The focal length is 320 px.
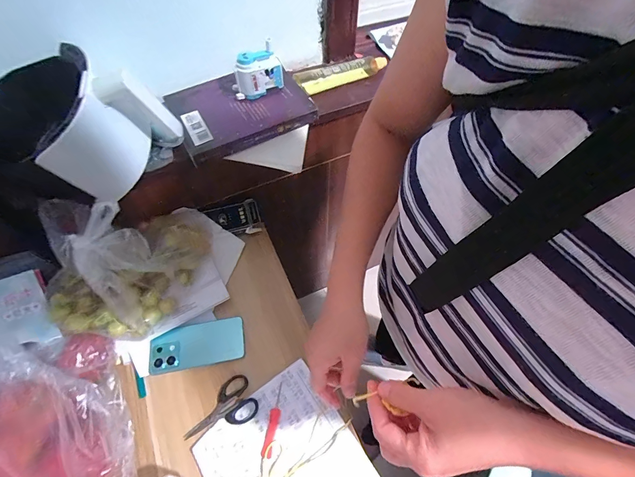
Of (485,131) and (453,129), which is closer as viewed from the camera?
(485,131)

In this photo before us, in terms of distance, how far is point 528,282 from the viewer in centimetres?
20.2

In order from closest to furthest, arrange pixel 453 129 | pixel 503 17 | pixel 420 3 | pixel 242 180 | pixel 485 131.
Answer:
pixel 503 17, pixel 485 131, pixel 453 129, pixel 420 3, pixel 242 180

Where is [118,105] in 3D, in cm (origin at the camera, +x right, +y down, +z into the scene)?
(-27.9, -18.7, 45.2)

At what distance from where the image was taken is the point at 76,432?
0.400m

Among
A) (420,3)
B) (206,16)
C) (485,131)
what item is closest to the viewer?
(485,131)

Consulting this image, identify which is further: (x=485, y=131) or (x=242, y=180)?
(x=242, y=180)

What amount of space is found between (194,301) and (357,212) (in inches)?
14.22

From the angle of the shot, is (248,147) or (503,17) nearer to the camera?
(503,17)

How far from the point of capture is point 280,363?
551 millimetres

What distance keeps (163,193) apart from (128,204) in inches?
2.52

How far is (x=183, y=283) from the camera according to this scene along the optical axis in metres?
0.587

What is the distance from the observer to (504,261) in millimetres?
209

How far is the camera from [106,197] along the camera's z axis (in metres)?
0.486

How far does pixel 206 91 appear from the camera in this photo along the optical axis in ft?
1.972

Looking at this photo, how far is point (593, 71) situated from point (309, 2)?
0.645 m

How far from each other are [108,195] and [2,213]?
19.1 centimetres

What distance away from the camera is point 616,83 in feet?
0.486

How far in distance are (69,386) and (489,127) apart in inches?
21.38

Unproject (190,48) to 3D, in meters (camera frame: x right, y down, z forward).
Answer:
(-0.200, -0.299, 0.509)

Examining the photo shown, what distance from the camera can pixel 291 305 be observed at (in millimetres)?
605

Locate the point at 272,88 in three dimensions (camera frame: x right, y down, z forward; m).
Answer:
(-0.082, -0.273, 0.589)

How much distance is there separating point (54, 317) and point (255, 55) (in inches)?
21.12
